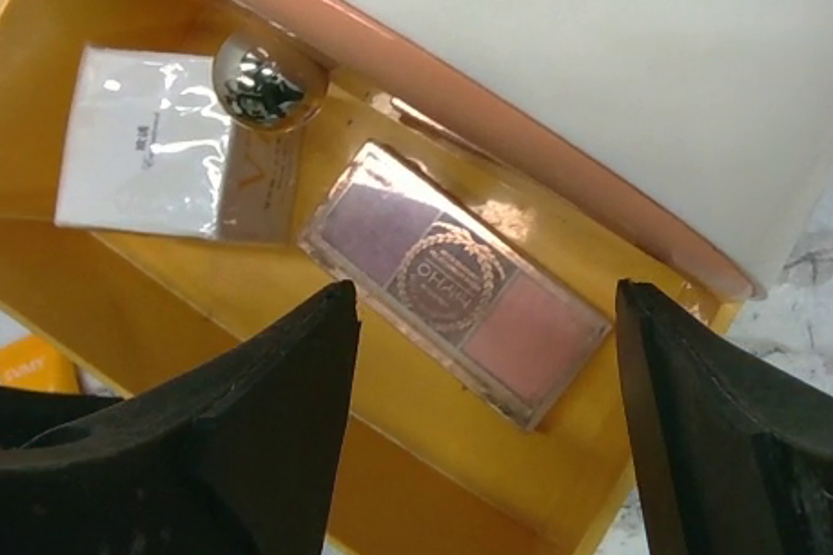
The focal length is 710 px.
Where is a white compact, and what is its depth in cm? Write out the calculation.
Location: (158, 162)
Edge pixels: (172, 235), (188, 56)
Size in pixels = √((188 − 172)² + (235 − 56)²) = 180 px
Actual size ≈ 5.5 cm
Distance = focal length × actual size / size in pixels = 710 × 5.5 / 180 = 21.7 cm
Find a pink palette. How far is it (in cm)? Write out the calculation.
Location: (429, 265)
Edge pixels: (331, 194), (571, 378)
Size in pixels = √((571 − 331)² + (378 − 194)²) = 302 px
Actual size ≈ 10.6 cm
Distance = focal length × actual size / size in pixels = 710 × 10.6 / 302 = 24.9 cm
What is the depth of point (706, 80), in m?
0.11
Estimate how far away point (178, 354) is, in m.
0.23
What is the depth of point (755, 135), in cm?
11.6
